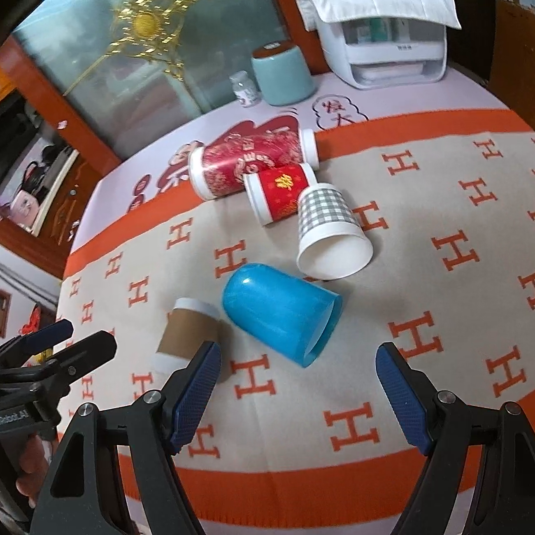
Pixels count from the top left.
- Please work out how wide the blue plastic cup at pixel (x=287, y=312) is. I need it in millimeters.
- approx. 66 millimeters
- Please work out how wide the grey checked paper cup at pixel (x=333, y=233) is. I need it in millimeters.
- approx. 61 millimeters
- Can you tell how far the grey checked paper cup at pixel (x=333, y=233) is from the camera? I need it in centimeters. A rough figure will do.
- approx. 22 centimeters
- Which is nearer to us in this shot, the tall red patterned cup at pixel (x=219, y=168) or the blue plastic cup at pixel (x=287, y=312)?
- the blue plastic cup
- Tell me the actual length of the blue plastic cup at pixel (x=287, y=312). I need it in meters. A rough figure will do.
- approx. 0.12 meters
